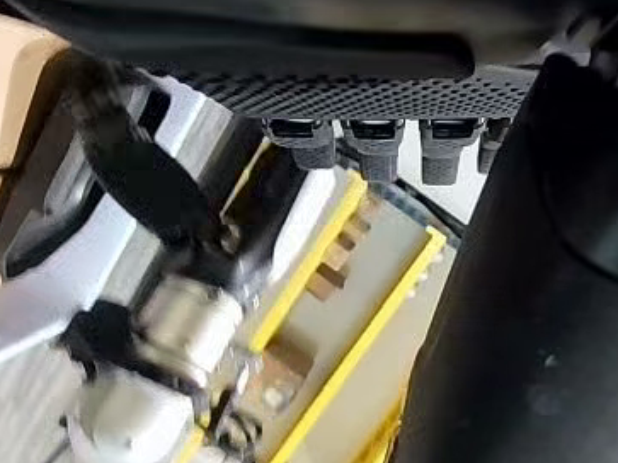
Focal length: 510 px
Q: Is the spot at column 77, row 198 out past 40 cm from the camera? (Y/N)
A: Y
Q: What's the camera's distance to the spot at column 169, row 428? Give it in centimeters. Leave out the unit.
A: 36.8
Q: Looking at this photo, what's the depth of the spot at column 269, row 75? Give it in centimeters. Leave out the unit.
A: 8.1
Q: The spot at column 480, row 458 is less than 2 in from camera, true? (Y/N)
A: N
